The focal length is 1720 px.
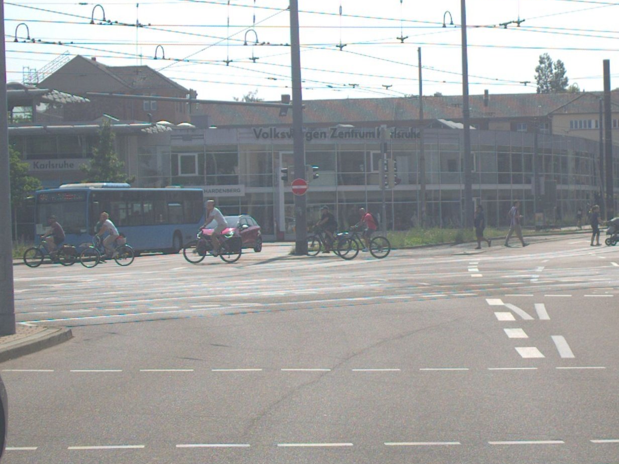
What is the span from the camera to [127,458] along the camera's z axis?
35.9 ft

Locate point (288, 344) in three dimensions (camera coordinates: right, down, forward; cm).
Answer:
(-25, 134, 2055)

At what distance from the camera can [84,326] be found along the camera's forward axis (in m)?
23.9

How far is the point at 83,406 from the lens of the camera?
1396cm

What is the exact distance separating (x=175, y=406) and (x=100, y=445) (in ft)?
7.93

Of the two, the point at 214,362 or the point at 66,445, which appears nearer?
the point at 66,445

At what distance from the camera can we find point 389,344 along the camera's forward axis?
2069 centimetres

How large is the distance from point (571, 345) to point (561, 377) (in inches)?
159

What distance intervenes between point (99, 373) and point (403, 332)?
6457 millimetres

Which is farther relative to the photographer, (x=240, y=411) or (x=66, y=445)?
(x=240, y=411)

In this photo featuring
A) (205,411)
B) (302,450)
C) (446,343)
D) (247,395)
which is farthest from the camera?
(446,343)

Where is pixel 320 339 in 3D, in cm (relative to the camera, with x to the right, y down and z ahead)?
(14, 132, 2140)

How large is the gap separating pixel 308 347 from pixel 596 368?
3978mm

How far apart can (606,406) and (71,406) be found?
4340 mm

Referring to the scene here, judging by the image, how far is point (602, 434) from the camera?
1214 centimetres

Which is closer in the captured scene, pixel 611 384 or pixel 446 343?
pixel 611 384

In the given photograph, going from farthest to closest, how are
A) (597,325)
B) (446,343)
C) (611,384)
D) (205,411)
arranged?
1. (597,325)
2. (446,343)
3. (611,384)
4. (205,411)

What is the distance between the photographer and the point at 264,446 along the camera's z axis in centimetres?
1152

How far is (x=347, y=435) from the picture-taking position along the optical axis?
12.1m

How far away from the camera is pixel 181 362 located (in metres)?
18.2

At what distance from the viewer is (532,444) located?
11562 millimetres

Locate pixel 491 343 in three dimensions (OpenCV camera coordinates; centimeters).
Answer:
(219, 134, 2064)

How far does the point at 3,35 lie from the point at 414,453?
11.0 metres
